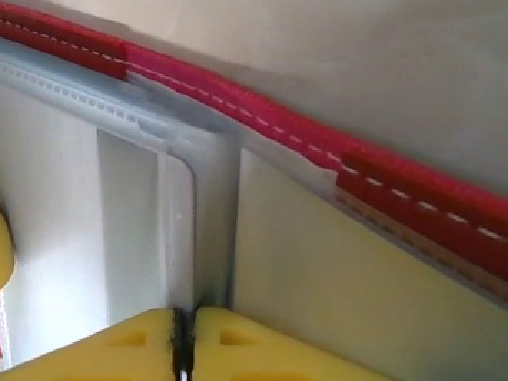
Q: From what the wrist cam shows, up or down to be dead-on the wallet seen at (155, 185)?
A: up
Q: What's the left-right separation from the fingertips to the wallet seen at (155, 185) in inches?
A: left by 0.2 inches
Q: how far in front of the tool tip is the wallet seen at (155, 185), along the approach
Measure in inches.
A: roughly 0.4 inches
